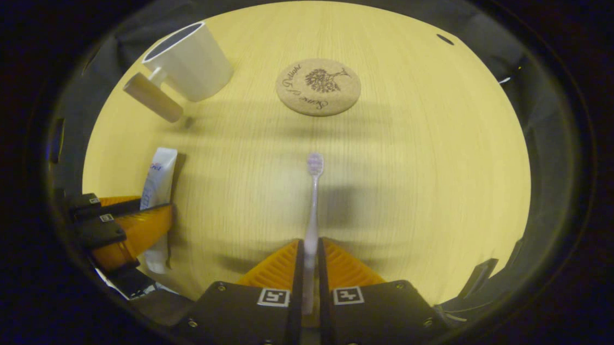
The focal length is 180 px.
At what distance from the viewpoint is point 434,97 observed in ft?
0.529

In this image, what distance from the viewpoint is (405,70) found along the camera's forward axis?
0.554 feet

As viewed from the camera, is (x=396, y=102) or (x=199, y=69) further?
(x=396, y=102)

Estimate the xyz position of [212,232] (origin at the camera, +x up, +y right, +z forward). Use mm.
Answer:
(-66, -91, 142)

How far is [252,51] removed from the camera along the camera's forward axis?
179mm

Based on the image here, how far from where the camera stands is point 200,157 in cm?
15.4

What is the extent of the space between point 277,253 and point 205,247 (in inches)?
3.41

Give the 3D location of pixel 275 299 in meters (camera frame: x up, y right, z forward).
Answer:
(-0.066, -0.015, 0.059)

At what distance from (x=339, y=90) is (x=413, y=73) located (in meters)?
0.123

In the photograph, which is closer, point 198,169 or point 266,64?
point 198,169

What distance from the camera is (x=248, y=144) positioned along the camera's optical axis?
0.155 metres

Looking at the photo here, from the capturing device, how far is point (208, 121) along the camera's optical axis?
0.527ft

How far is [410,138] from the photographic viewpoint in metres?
0.153

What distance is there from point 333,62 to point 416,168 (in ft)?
0.542

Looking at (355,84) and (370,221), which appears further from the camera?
(355,84)

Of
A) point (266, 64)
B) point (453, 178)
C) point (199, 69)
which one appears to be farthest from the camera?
point (266, 64)

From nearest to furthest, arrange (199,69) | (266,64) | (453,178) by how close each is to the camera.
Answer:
(199,69) < (453,178) < (266,64)

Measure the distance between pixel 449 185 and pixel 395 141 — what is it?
3.37 inches

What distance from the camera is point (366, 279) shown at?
3.11 inches

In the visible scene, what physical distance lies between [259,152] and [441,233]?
0.701 ft

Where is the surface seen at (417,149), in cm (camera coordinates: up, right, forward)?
(2.6, 11.3, 15.1)

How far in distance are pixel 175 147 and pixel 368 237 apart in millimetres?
229

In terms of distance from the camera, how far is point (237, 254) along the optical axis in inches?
5.47
